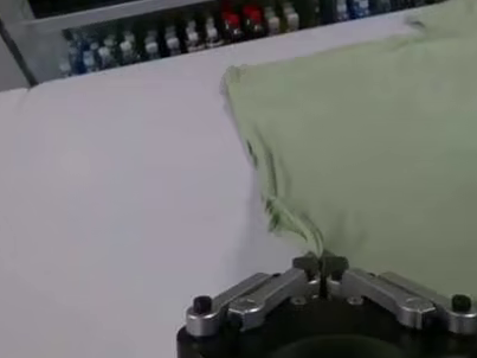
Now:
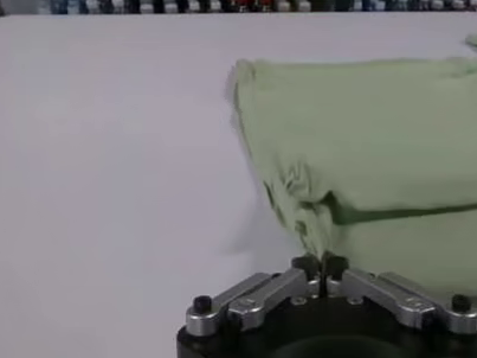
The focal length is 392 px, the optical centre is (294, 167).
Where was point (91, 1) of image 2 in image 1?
[103, 50]
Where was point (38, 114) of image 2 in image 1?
[78, 159]
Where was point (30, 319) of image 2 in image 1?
[97, 300]
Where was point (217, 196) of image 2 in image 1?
[216, 199]
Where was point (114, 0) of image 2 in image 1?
[122, 45]
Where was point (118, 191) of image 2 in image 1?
[145, 207]
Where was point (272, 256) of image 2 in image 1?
[259, 236]
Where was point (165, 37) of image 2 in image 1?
[166, 79]
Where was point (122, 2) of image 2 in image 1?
[129, 45]
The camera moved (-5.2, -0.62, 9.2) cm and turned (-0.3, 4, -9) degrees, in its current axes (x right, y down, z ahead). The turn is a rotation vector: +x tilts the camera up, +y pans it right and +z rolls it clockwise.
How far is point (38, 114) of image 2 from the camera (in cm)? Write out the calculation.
Same point in image 1: (78, 159)
Lens distortion: small
Without the rotation = (78, 159) rotated by (0.3, -4, 9) degrees = (45, 119)
Disparity in x = 45 - 38 = 7 px, too small to triangulate
Estimated depth ≈ 36.6 cm
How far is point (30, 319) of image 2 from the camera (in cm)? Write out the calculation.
Same point in image 1: (97, 300)
Lens distortion: small
Without the rotation = (97, 300) rotated by (0.3, -4, 9) degrees = (43, 267)
Disparity in y = 267 - 319 = -52 px
Pixels from centre = 267 - 167 = 100 px
Depth = (focal length * move down - pixels from centre * move ahead) / disparity = (392 * (-0.62) - 100 * 9.2) / (-52) = (-243.04 - 920) / (-52) = -1163.04 / (-52) = 22.4 cm
